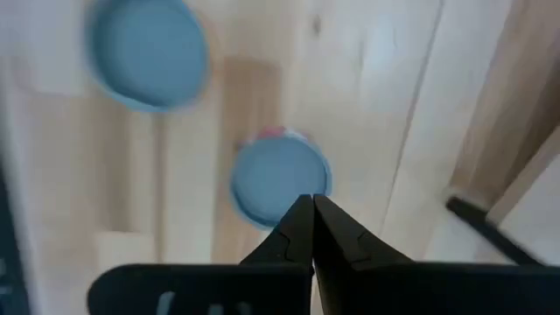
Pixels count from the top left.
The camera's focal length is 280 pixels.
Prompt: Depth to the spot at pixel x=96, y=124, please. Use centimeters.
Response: 18.8 cm

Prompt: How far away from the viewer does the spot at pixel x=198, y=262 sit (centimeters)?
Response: 22.7 cm

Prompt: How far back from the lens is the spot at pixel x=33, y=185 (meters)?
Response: 0.197 m

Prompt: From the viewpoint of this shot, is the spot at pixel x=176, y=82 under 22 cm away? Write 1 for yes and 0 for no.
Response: 1

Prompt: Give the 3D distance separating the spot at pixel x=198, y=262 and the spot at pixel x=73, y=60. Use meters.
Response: 0.166 m

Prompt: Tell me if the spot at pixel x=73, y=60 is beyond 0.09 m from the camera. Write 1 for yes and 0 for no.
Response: 1

